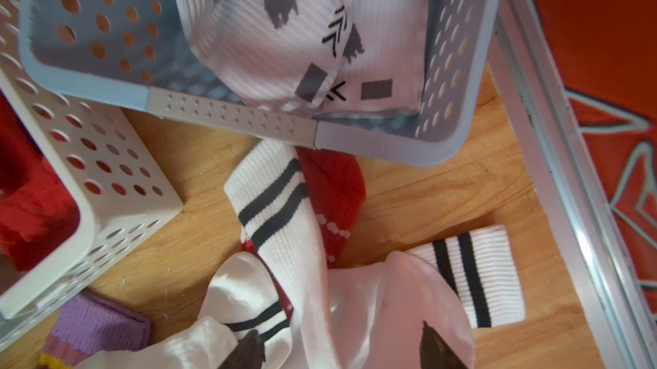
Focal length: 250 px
<question>To centre the white basket at pixel [127, 200] in the next shot, should the wrist yaw right or left?
Options: right | left</question>
<answer>left</answer>
<question>In normalised coordinates running from -1 at the left edge to +1 at the right edge, is the white basket at pixel [127, 200]'s horizontal coordinate positive or negative?
Options: negative | positive</question>
<answer>negative</answer>
